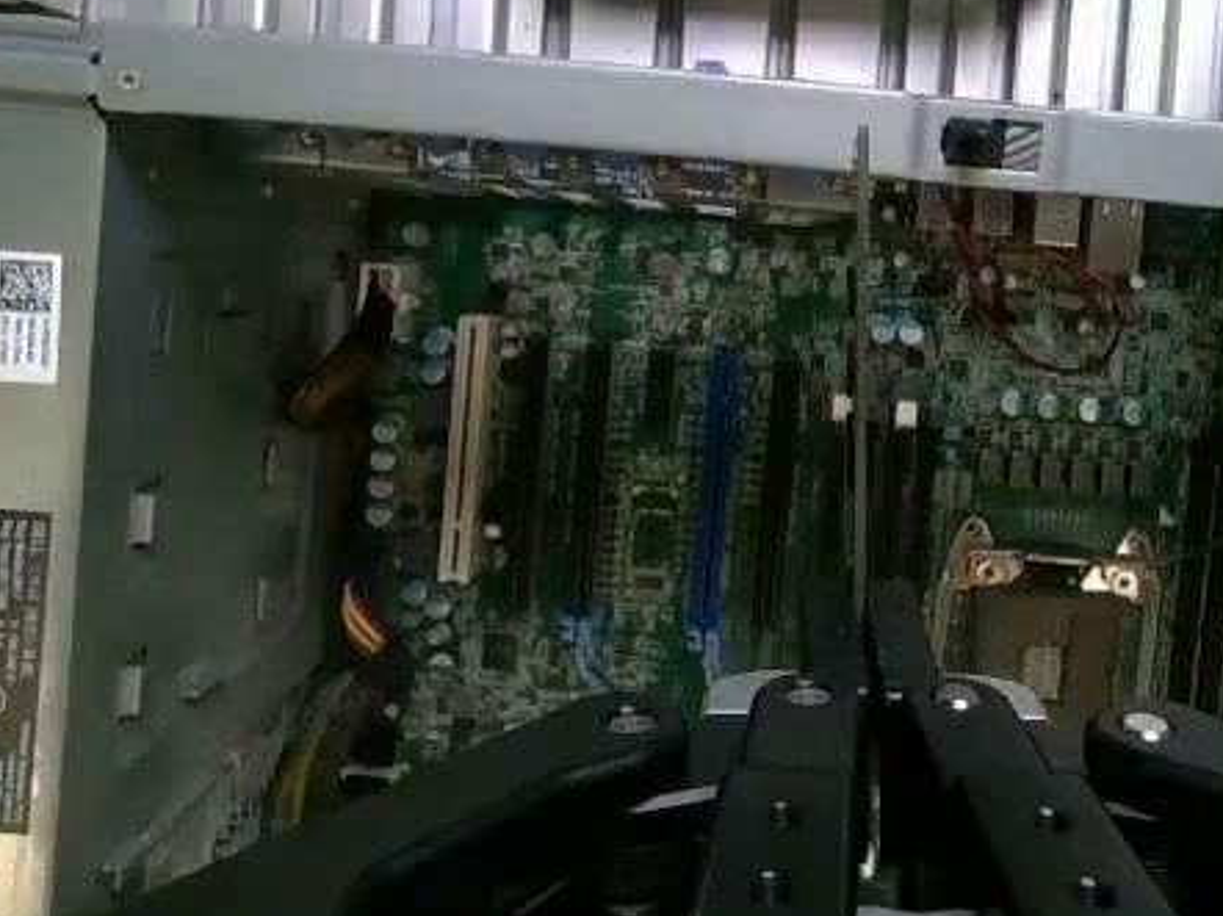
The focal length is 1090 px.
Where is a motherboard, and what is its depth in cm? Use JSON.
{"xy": [607, 452], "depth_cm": 36.2}
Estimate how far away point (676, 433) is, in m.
0.363
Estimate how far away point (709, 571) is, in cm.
35.6
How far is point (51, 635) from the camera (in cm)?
21.3
